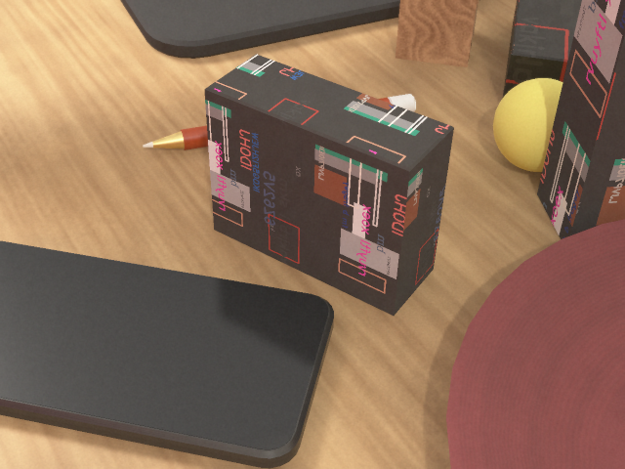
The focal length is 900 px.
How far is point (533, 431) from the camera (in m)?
0.273
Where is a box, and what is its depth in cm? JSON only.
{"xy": [327, 179], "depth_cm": 30.5}
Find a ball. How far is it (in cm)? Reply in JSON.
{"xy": [526, 122], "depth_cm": 36.7}
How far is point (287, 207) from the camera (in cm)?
32.5
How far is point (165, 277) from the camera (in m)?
0.326
